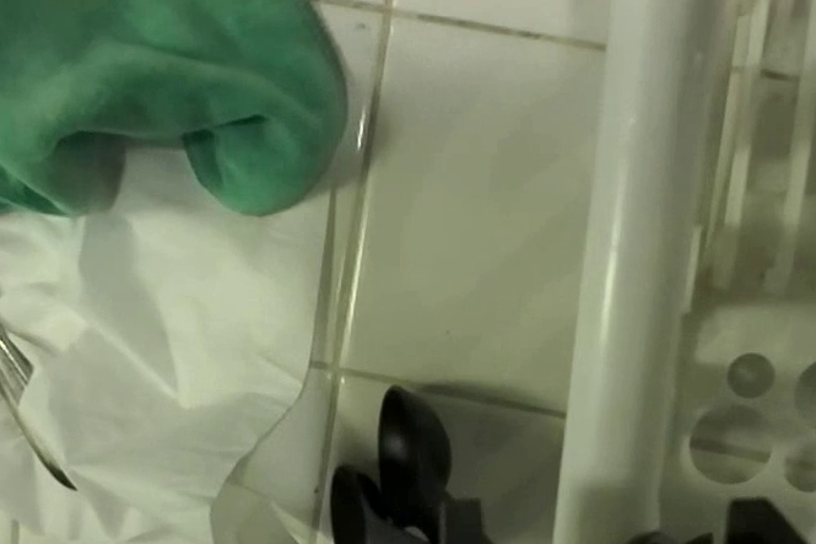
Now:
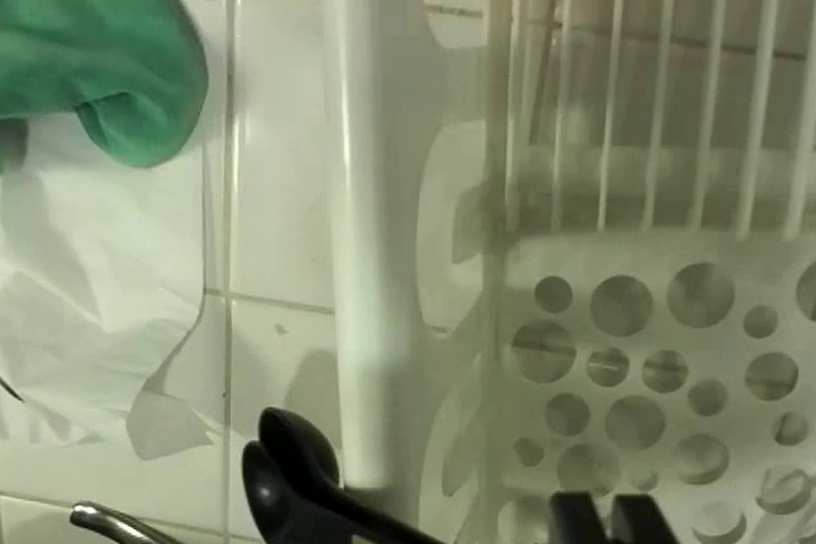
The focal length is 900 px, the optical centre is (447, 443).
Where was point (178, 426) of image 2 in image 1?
[261, 524]
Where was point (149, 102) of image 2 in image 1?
[284, 132]
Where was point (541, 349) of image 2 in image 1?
[722, 443]
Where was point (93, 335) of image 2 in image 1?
[168, 410]
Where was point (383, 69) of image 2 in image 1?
[687, 21]
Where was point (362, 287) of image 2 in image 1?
[618, 313]
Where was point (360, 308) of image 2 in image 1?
[610, 342]
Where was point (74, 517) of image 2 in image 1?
out of view
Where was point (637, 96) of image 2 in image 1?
out of view
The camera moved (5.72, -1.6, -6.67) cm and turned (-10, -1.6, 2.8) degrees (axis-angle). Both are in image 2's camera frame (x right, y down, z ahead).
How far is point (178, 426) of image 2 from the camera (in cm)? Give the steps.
In image 1: (261, 524)
Lens distortion: small
Corrected for the turn = (261, 524) rotated by (10, 1.6, -2.8) degrees = (288, 375)
Disparity in x = 288 - 178 = 110 px
Pixels from centre = 288 - 447 = -159 px
Depth = (focal length · move right - pixels from centre · move ahead) / disparity = (900 · 5.72 - (-159) · (-6.67)) / 110 = (5148 - 1060.53) / 110 = 4087.47 / 110 = 37.2 cm
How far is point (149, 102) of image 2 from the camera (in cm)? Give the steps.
In image 1: (284, 132)
Lens distortion: small
Corrected for the turn = (284, 132) rotated by (10, 1.6, -2.8) degrees = (278, -46)
Disparity in y = -46 - 102 = -148 px
Pixels from centre = -46 - 443 = -489 px
Depth = (focal length · move down - pixels from centre · move ahead) / disparity = (900 · (-1.6) - (-489) · (-6.67)) / (-148) = (-1440 - 3261.63) / (-148) = -4701.63 / (-148) = 31.8 cm
